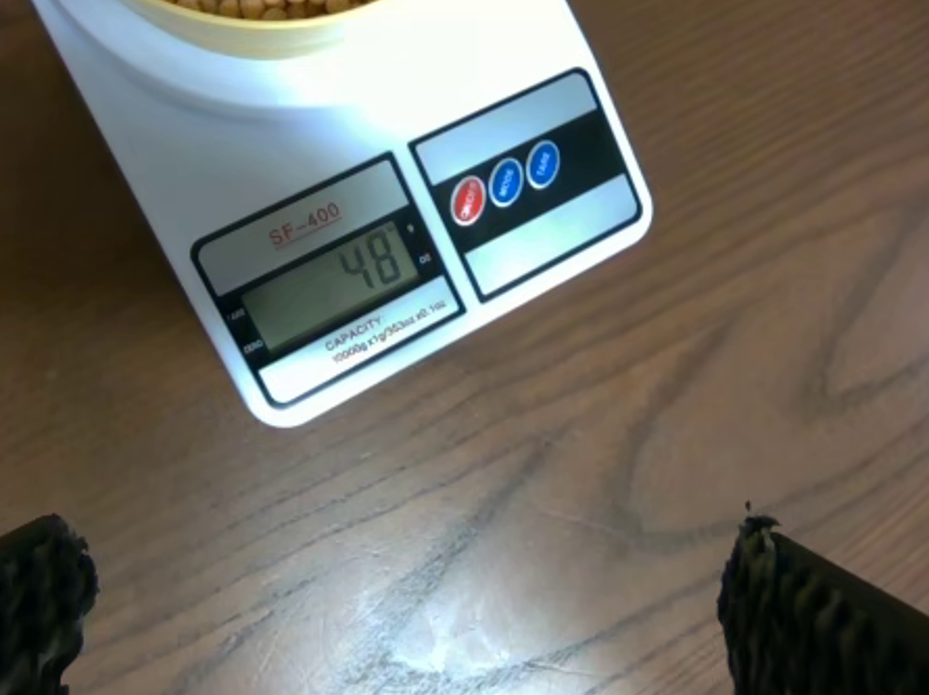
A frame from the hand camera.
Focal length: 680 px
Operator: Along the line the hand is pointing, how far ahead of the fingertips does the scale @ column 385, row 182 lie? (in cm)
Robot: About 13.5 cm, forward only.
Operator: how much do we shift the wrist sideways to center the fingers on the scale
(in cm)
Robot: Approximately 0.9 cm to the left.
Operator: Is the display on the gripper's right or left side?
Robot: Looks like left.
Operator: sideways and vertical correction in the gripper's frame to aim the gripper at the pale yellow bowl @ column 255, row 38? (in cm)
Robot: Move the gripper 3.9 cm to the left and 6.3 cm up.
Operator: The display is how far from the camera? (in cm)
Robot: It's 20.4 cm away.
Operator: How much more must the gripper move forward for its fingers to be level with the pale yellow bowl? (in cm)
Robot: Something like 10.8 cm.
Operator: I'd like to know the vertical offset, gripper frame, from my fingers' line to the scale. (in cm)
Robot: Approximately 2.1 cm up.
